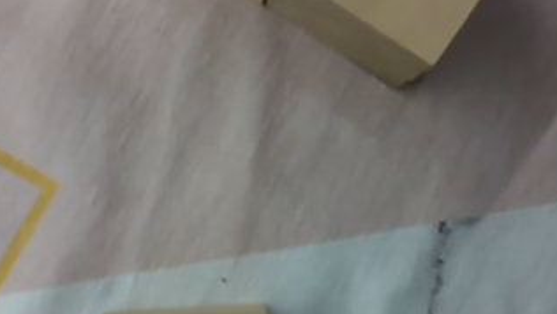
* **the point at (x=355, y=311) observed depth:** 0.299 meters.
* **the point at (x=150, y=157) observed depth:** 0.296 meters.
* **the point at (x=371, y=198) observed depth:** 0.301 meters.
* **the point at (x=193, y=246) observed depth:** 0.296 meters.
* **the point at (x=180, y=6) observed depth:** 0.299 meters.
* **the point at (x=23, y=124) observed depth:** 0.293 meters.
